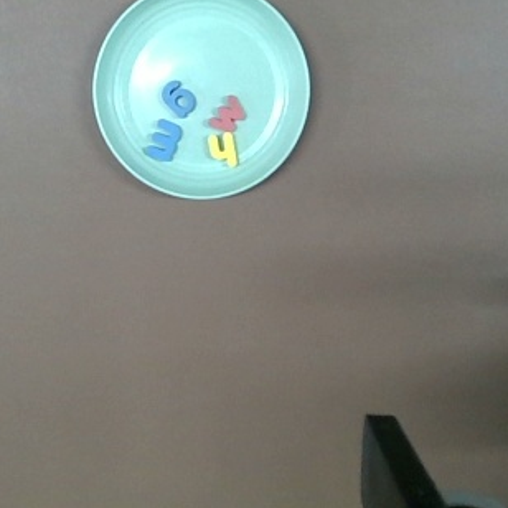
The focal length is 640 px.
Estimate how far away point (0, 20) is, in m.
0.599
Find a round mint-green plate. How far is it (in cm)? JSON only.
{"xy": [202, 48], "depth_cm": 59.8}
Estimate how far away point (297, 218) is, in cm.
63.1
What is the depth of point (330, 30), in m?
0.602
